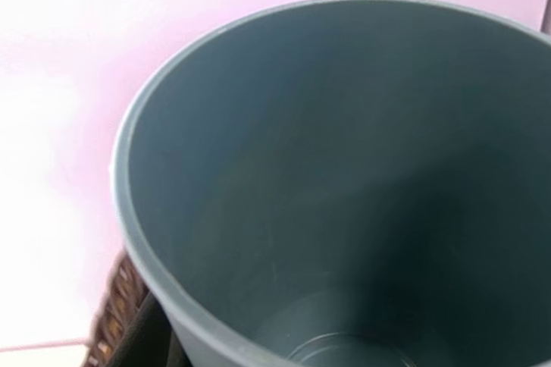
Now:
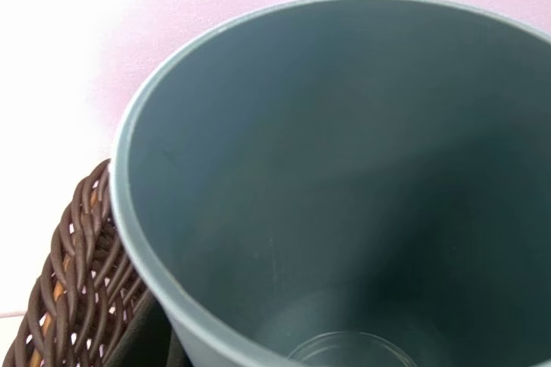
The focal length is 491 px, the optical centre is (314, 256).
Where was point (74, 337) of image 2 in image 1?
hidden
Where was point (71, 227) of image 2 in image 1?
[120, 274]
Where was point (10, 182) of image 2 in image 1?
[62, 233]
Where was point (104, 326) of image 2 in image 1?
hidden
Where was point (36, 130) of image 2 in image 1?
[89, 192]
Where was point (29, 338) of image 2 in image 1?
[89, 362]
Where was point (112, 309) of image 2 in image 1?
hidden
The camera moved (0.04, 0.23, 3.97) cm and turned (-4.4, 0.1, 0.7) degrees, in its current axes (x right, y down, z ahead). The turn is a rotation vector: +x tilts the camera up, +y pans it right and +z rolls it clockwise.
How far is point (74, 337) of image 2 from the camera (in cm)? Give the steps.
In image 1: hidden, so can't triangulate
Depth by eye ≈ 14.6 cm
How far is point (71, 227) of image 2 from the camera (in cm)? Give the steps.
In image 1: (120, 274)
Lens distortion: small
Corrected for the turn = (120, 274) rotated by (4.4, -0.1, -0.7) degrees = (119, 239)
Disparity in x = 119 − 71 = 48 px
Pixels from centre = 119 − 314 = -195 px
Depth = (focal length × move right − pixels from centre × move ahead) / disparity = (491 × 0.04 − (-195) × 3.97) / 48 = (19.64 − (-774.15)) / 48 = 793.79 / 48 = 16.5 cm
